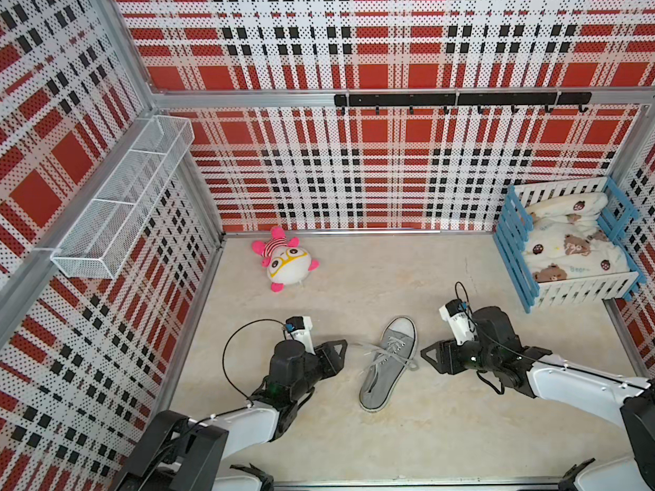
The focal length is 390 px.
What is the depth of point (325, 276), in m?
1.14
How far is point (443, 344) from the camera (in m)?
0.80
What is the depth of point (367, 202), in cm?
121.8
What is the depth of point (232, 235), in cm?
127.4
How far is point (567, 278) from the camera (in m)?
1.01
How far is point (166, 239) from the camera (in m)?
1.01
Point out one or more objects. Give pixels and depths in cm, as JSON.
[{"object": "grey canvas sneaker", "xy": [399, 341], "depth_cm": 94.4}, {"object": "grey shoelace", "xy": [393, 346], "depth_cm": 92.9}, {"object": "white wire mesh basket", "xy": [90, 249], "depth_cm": 68.9}, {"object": "blue white slatted crate", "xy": [552, 295], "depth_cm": 102.1}, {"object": "white pink plush toy", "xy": [285, 261], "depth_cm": 106.0}, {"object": "white printed cloth bundle", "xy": [565, 239], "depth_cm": 106.4}]
